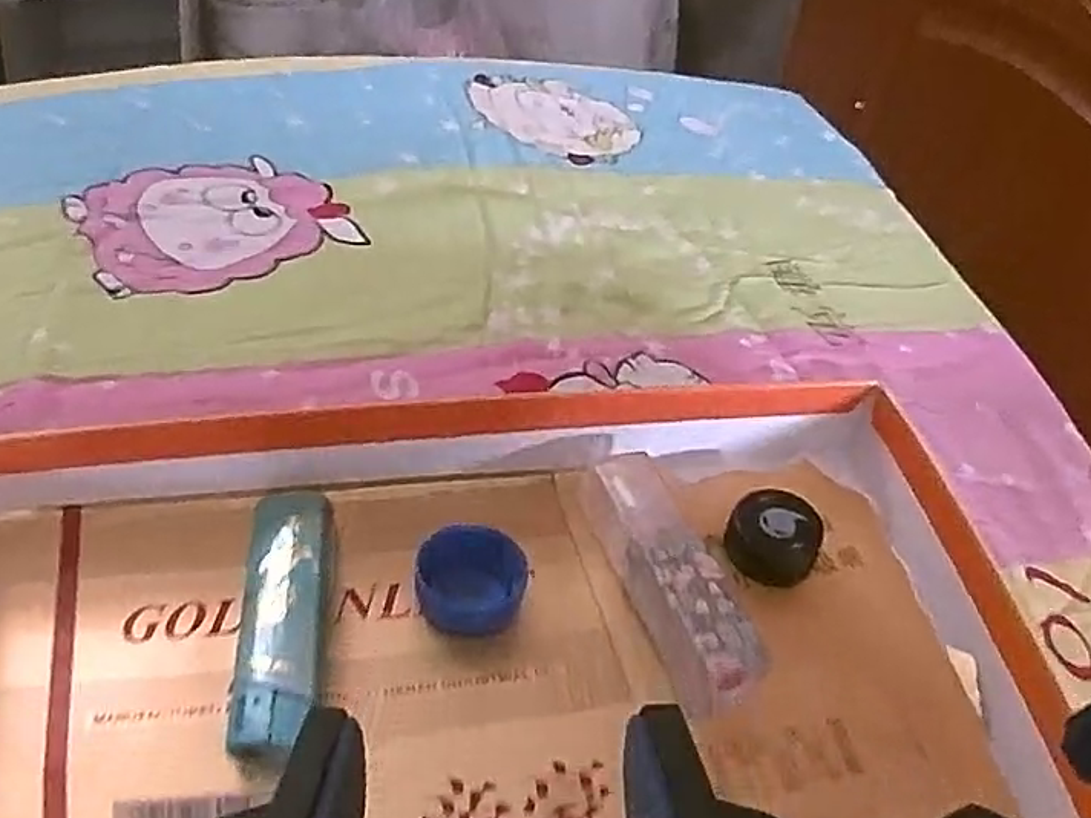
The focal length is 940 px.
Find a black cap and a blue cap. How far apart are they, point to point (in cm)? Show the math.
Black cap: pixel (779, 535), depth ≈ 27.1 cm
Blue cap: pixel (472, 570), depth ≈ 25.7 cm
Difference in the image plane ≈ 9.1 cm
Depth difference = 27.1 − 25.7 = 1.4 cm
Distance = √(difference in the image plane² + depth difference²) = √(9.1² + 1.4²) = 9.2 cm
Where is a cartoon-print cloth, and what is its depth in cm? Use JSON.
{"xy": [224, 238], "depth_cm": 36.6}
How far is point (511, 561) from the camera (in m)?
0.26
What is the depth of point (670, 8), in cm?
127.2
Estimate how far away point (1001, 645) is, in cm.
24.6
